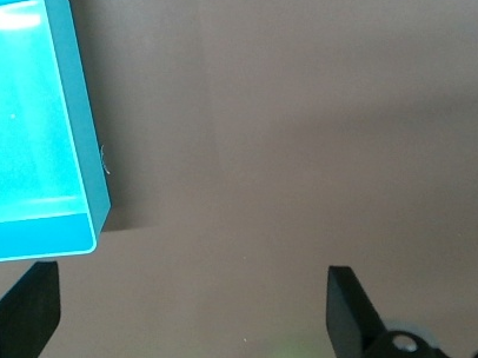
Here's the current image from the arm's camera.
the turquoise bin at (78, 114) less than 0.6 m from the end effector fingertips Yes.
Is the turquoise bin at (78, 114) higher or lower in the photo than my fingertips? Higher.
